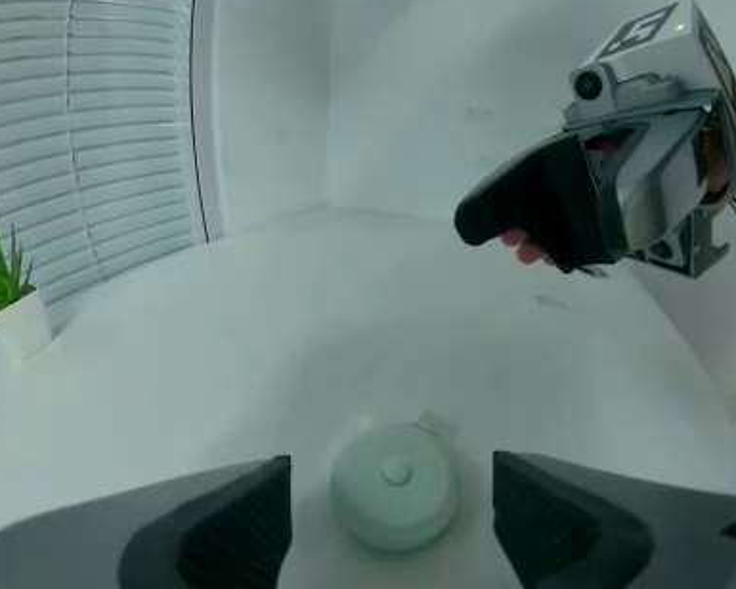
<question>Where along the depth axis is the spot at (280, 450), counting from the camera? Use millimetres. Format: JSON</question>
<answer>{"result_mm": 132}</answer>
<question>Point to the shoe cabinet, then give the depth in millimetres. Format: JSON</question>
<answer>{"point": null, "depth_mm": null}</answer>
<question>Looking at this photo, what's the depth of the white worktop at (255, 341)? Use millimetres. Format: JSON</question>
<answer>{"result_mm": 210}</answer>
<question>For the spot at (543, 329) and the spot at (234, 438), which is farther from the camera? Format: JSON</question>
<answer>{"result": "spot at (543, 329)"}</answer>
